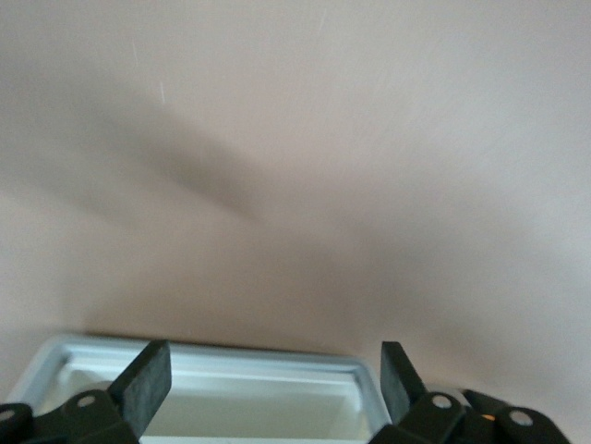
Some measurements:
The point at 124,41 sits 8 inches from the camera.
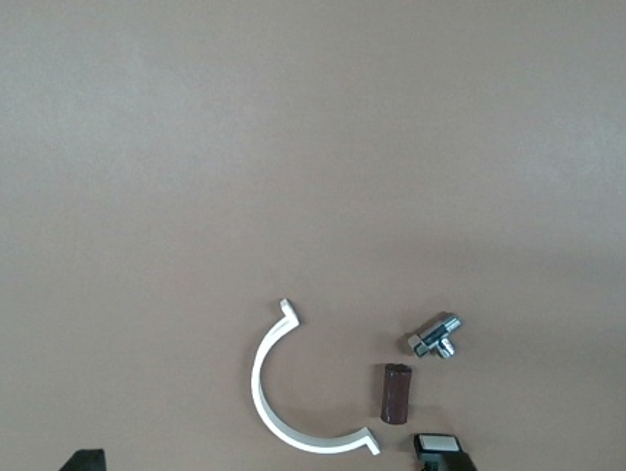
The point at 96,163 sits 23 inches from the camera.
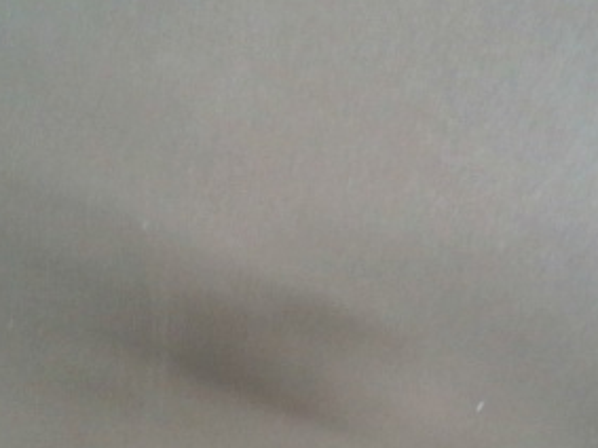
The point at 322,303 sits 8 inches from the camera.
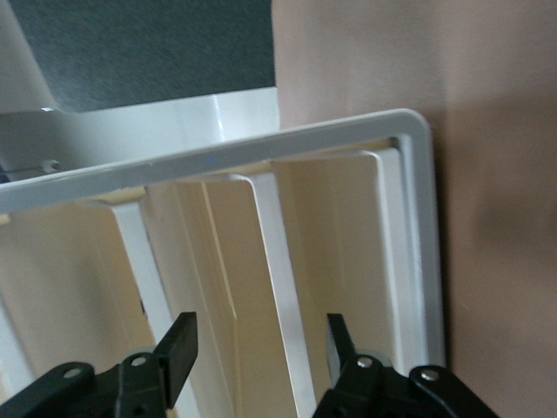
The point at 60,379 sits 4 inches from the camera.
